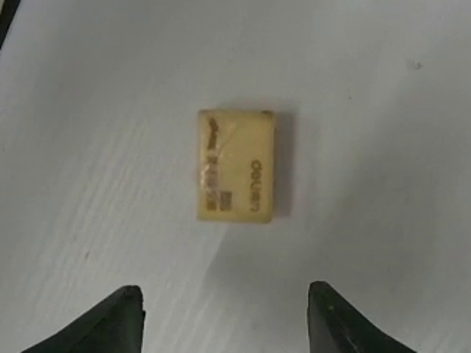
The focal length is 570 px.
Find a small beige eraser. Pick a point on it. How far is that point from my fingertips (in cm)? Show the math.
Where the fingertips would meet: pixel (224, 298), depth ≈ 14.9 cm
Small beige eraser: pixel (238, 163), depth ≈ 16.5 cm
Forward = object depth - fingertip depth = 16.5 - 14.9 = 1.6 cm
Right of the fingertips ≈ 0.3 cm
Down from the fingertips ≈ -3.7 cm
Distance = sqrt(forward^2 + right^2 + down^2) = sqrt(1.6^2 + 0.3^2 + (-3.7)^2) = 4.0 cm
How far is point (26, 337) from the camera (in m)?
0.195
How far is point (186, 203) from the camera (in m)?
0.180
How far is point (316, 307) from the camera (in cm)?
13.0
